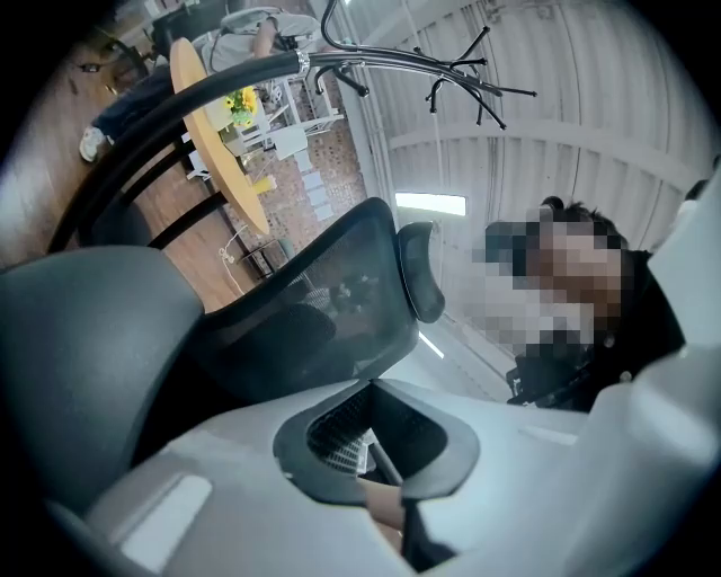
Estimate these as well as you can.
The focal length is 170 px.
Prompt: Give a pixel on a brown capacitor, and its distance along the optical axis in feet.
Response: No brown capacitor in view, so I can't say.

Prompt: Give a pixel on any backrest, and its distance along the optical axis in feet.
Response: column 326, row 303, 1.2 feet

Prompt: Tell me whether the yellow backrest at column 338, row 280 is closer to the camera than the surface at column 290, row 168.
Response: I'd need a view that shows the yellow backrest, and this one doesn't.

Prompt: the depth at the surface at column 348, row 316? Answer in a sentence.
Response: Its depth is about 1.3 feet.

